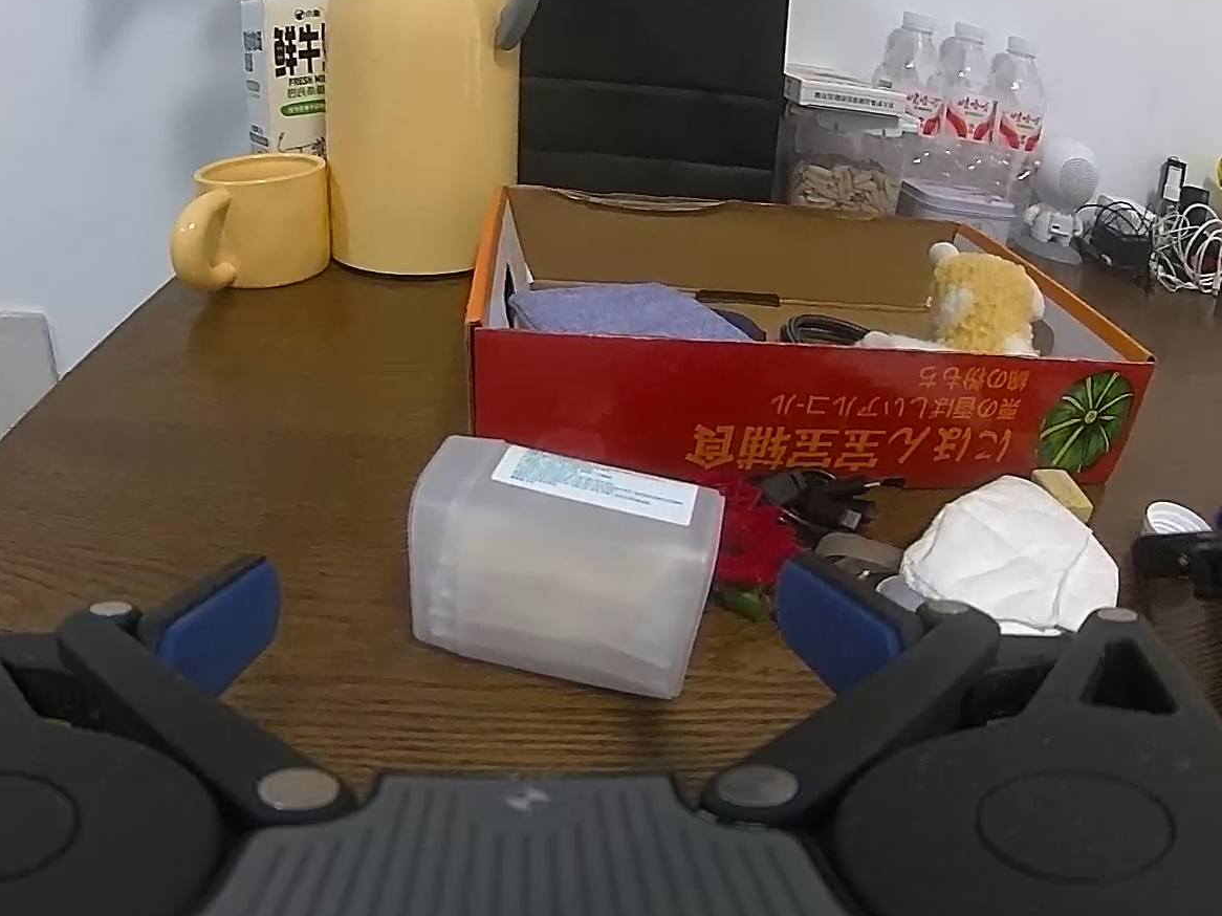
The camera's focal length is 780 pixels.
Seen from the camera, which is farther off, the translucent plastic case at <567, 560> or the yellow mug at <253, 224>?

the yellow mug

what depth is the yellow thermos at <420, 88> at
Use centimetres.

about 48.7 cm

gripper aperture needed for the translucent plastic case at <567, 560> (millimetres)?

about 84 mm

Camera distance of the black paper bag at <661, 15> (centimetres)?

about 59.8 cm

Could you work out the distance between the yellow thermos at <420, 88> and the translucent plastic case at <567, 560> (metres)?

about 0.377 m

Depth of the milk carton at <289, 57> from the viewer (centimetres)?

about 55.4 cm

